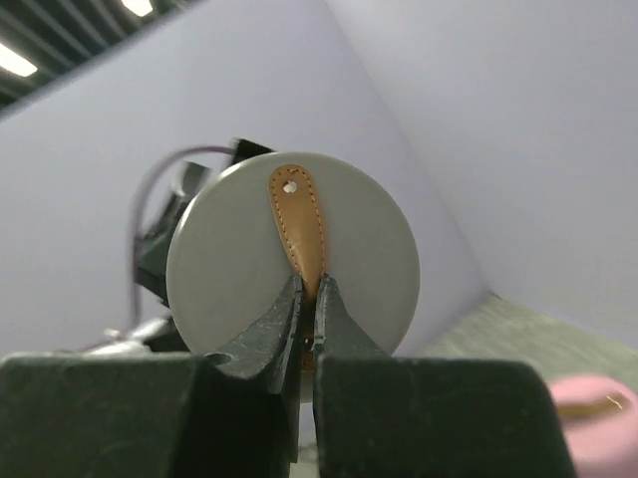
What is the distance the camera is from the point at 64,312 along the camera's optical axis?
2.511ft

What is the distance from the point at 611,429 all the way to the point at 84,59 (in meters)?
3.958

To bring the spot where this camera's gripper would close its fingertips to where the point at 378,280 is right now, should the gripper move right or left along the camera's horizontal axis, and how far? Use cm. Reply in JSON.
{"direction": "right", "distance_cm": 2.6}

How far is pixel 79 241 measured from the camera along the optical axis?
759 mm

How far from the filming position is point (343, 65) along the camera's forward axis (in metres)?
0.832

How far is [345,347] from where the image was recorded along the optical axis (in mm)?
81

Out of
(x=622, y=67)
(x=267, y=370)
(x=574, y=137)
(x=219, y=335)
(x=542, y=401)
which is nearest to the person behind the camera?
(x=542, y=401)

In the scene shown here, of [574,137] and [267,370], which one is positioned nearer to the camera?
[267,370]

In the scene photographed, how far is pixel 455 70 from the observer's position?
59.5cm

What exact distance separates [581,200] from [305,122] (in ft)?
1.736

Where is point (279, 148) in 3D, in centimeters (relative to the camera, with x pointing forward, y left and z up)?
(82.1, 9.8, 18.5)

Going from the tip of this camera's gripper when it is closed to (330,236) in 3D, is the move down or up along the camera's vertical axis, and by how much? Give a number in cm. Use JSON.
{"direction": "up", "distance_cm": 1.9}

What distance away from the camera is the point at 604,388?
1.229 ft

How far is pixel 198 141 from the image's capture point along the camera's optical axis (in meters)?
0.787

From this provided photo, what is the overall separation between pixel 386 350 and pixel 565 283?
63.3 cm

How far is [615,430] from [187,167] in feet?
1.422

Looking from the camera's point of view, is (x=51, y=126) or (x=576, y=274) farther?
(x=51, y=126)

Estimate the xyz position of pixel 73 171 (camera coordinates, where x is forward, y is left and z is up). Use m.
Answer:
(0.746, 0.486, 0.125)

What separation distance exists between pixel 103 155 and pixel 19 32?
2.690 metres

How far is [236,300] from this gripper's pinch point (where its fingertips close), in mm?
31

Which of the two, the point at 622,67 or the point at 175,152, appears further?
the point at 175,152

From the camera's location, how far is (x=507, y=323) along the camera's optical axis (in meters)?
0.806

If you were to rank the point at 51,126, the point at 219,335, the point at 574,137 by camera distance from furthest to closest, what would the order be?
the point at 51,126 > the point at 574,137 > the point at 219,335

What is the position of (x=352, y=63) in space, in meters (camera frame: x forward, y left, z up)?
(0.836, -0.056, 0.372)

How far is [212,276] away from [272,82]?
733 mm

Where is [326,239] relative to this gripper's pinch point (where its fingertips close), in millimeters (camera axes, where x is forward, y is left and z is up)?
(7, -5, 17)

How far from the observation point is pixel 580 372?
0.602m
